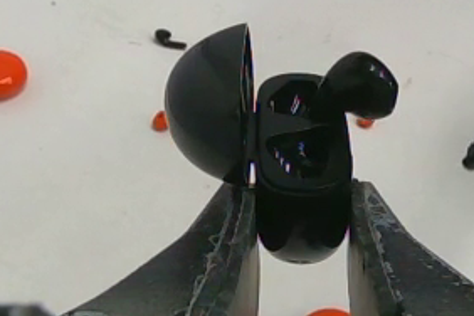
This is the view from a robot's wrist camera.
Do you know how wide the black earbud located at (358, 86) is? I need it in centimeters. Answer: 1.7 cm
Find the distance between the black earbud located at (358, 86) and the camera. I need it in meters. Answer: 0.139 m
